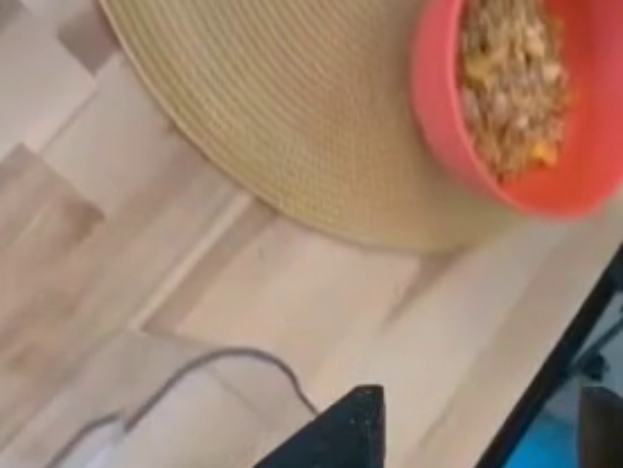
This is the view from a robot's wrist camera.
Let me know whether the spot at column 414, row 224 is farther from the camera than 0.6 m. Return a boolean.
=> False
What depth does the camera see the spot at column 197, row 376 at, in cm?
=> 36.7 cm
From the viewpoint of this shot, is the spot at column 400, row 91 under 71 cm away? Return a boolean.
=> True
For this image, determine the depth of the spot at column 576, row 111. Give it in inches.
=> 16.7 in
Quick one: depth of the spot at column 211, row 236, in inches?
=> 14.4 in
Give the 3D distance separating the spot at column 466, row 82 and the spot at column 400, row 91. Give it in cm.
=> 3.9 cm
